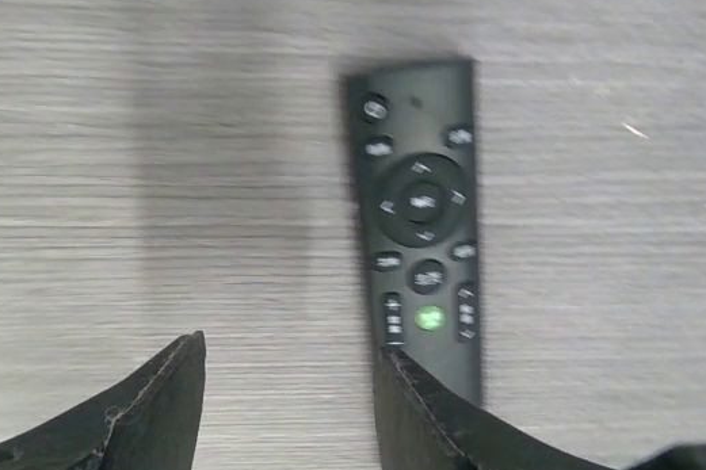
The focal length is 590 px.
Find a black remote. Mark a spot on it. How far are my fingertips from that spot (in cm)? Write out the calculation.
Where the fingertips would meet: pixel (286, 353), depth ~ 14.9 cm
Black remote: pixel (408, 98), depth ~ 17.1 cm
Forward = object depth - fingertip depth = 17.1 - 14.9 = 2.2 cm
Right of the fingertips ~ 3.5 cm
Down from the fingertips ~ -7.2 cm
Total distance = sqrt(forward**2 + right**2 + down**2) = sqrt(2.2**2 + 3.5**2 + (-7.2)**2) = 8.3 cm
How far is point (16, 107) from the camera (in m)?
0.176
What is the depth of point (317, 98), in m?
0.182
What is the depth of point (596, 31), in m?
0.181
